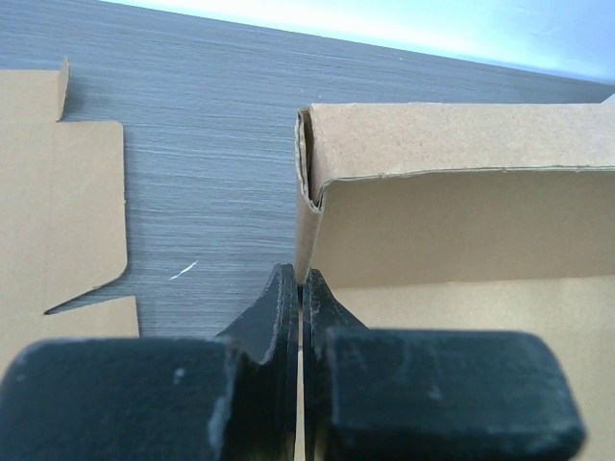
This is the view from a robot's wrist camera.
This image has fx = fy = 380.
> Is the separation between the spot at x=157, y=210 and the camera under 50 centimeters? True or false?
True.
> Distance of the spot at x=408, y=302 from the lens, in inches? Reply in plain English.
The spot at x=408, y=302 appears at a camera distance of 8.4 inches.
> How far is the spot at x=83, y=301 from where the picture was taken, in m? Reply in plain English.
The camera is separated from the spot at x=83, y=301 by 0.263 meters.
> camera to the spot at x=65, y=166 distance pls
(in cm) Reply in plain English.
The distance between the lens and the spot at x=65, y=166 is 30.7 centimeters.
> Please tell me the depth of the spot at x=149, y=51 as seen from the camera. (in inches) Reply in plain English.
Relative to the camera, the spot at x=149, y=51 sits at a depth of 15.7 inches.
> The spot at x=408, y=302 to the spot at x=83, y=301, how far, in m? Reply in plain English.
A string stretched from the spot at x=408, y=302 to the spot at x=83, y=301 would measure 0.221 meters.
